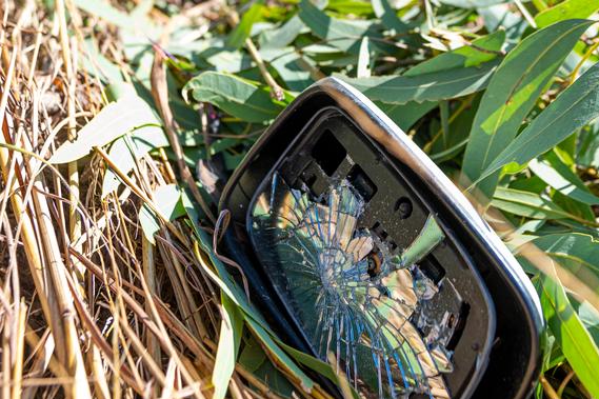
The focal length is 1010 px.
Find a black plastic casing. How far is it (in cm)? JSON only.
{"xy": [463, 226], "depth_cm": 52.0}
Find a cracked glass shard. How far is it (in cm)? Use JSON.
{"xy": [357, 297], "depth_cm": 58.5}
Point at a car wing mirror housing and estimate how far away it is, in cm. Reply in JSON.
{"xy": [384, 274], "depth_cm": 56.4}
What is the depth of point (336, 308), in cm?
60.3
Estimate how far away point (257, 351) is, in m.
0.609
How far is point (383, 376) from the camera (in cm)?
57.8
